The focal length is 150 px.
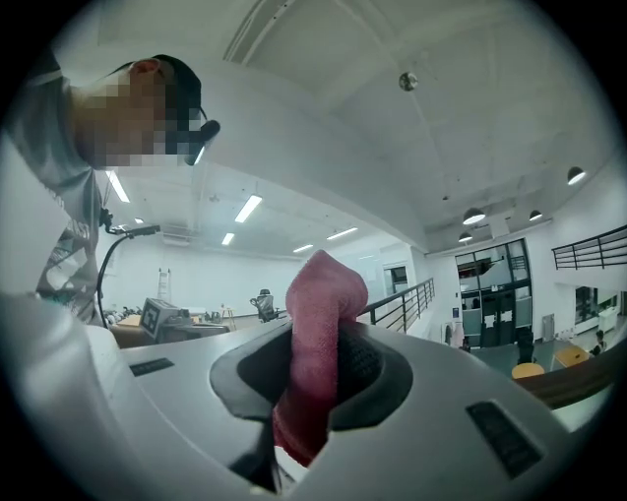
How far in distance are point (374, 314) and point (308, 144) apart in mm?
2138

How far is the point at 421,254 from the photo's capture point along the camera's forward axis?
5854 millimetres

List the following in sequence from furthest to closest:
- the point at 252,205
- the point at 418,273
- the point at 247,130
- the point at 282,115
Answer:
the point at 418,273
the point at 252,205
the point at 282,115
the point at 247,130

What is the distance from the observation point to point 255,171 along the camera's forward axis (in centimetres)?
107.1

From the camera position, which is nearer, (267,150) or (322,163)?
(267,150)

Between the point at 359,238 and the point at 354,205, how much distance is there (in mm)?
4647

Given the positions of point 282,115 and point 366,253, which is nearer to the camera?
point 282,115

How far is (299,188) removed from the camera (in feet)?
4.44

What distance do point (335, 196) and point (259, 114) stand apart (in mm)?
1121

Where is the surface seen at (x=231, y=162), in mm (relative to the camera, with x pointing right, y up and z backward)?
(-598, 639, -912)

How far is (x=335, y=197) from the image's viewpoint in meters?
1.56

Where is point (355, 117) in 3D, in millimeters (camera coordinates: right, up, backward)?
(673, 2110, -1836)

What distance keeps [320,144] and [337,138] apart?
665 millimetres

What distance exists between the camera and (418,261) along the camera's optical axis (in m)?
4.96

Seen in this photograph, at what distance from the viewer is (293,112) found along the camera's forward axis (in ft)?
4.60

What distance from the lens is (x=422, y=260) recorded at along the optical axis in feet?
18.95

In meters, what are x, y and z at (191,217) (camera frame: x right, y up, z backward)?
(-4.079, 1.105, -4.089)

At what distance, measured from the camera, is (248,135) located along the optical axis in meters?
0.94

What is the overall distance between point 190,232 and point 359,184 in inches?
243.04

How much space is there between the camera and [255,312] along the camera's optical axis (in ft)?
21.11

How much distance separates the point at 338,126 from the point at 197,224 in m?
5.47

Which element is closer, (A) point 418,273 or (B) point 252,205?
(B) point 252,205

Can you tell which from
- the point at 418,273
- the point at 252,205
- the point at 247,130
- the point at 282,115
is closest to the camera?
the point at 247,130
